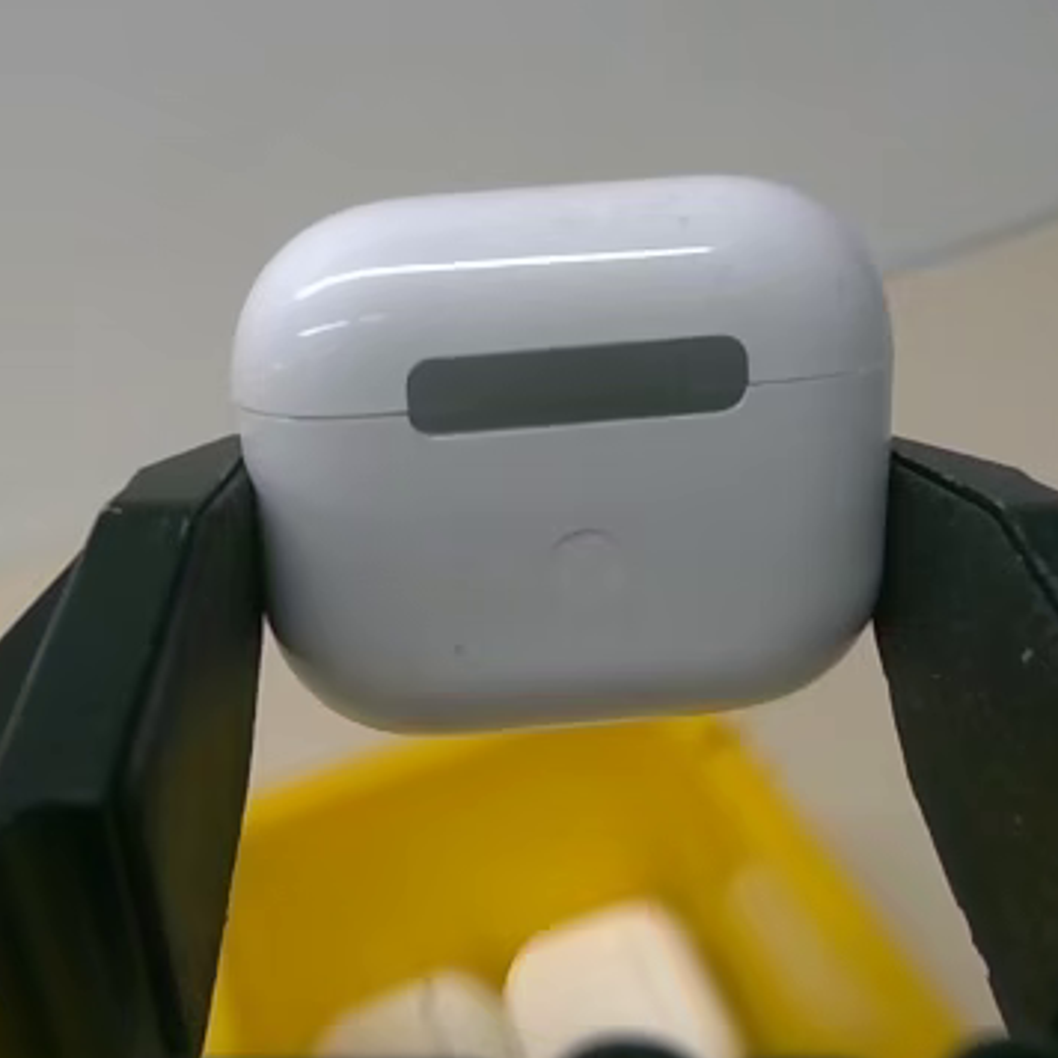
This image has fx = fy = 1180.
Grasp planning: width of the white case at (569, 429), in cm? 4.8
Find the distance between the white case at (569, 429) and the camera. In cm, please. 8.5
